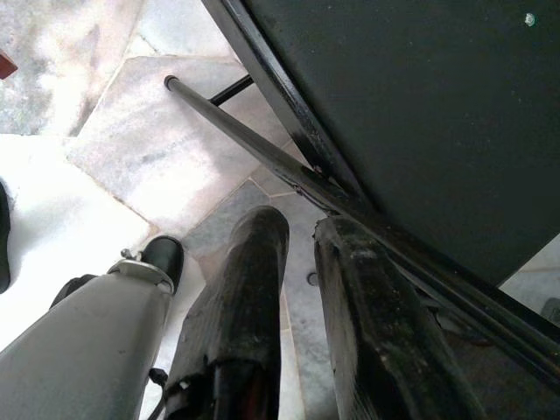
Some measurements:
What's the camera depth reading for point (344, 63)? Report lengths in m. Number only.
0.250
Length of the straight line joining point (132, 94) and point (418, 284)? Report lengths in m. Number only.
0.579
depth from camera for point (132, 94)
Report lengths in m. Number only.
0.609
distance from point (197, 40) to point (466, 36)? Report lengths in m. Number only.
0.479
Estimate the depth separation of point (401, 144) relative to point (418, 284). Report lengths in m. Number only.
0.070
Say how far point (344, 63) is from point (322, 118). Report lengths in m. Number only.
0.043
